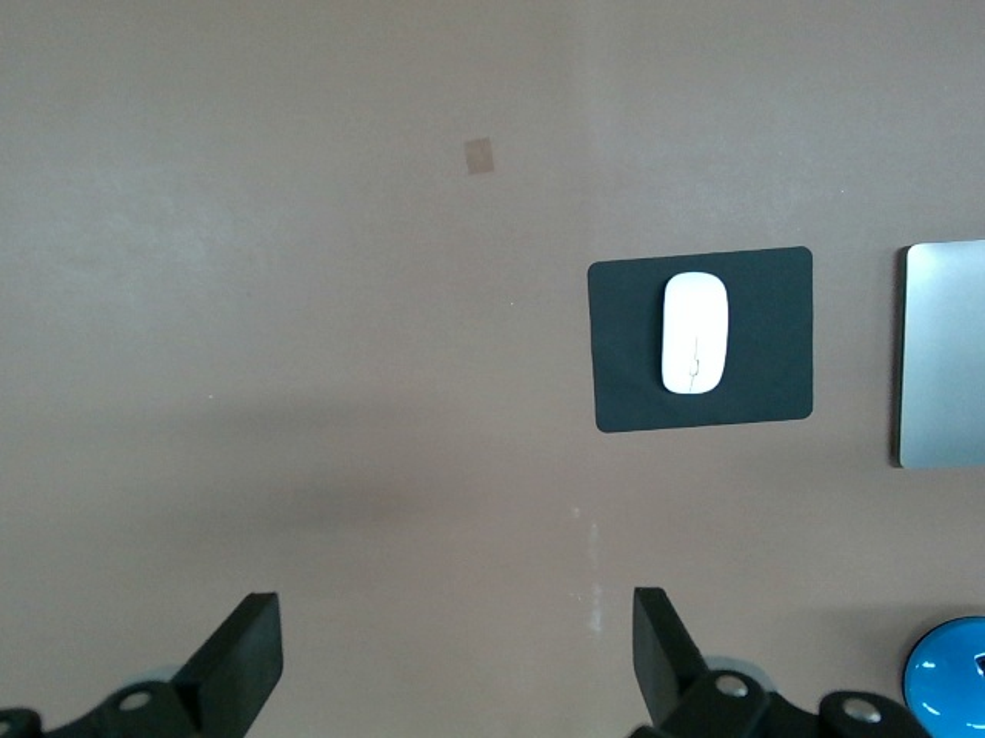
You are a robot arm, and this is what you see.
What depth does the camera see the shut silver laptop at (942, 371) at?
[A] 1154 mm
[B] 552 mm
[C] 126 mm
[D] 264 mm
B

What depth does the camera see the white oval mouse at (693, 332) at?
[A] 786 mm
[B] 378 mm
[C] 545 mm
C

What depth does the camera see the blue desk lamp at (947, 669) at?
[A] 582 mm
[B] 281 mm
A

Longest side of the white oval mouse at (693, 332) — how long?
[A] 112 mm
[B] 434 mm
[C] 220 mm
A

